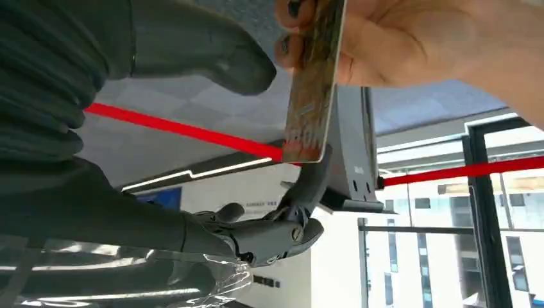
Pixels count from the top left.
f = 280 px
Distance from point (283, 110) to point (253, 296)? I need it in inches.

87.0 in

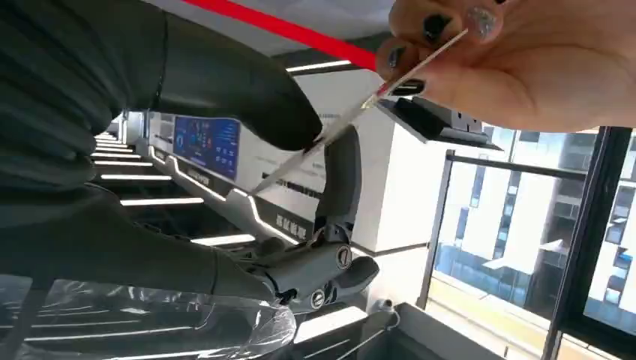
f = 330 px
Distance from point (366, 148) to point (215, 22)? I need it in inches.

79.7 in

